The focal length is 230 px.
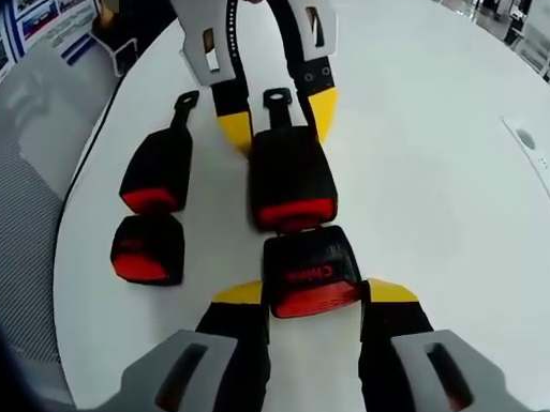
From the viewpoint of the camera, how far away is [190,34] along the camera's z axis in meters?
0.100

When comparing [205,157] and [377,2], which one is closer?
[205,157]

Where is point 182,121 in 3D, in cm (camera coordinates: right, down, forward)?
(-9.8, -8.4, 21.1)

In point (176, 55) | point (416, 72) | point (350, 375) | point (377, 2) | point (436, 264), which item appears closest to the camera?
point (350, 375)

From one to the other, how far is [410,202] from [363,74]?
18.2 cm

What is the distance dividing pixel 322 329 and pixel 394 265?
0.204ft

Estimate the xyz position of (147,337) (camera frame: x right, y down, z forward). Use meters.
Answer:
(-0.095, 0.096, 0.125)

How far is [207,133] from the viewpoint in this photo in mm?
206

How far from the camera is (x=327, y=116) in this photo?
0.154 m

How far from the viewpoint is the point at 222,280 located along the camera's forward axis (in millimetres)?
142

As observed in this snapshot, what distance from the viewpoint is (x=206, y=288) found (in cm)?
14.0

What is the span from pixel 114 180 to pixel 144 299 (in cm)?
12.9

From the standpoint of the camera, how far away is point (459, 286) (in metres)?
0.116

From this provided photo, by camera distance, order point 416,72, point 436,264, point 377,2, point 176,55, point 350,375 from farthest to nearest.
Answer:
point 377,2
point 176,55
point 416,72
point 436,264
point 350,375

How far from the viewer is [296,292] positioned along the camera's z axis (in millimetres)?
115

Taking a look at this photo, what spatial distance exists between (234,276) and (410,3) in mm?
985

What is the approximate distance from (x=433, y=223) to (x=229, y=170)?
0.165m

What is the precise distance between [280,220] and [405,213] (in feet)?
0.302

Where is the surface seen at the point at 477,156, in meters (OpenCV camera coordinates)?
(0.206, -0.047, 0.161)

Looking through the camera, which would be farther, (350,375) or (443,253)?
(443,253)

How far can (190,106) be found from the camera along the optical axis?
0.224m

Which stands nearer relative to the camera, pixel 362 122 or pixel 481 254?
pixel 481 254

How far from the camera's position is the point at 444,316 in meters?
0.109
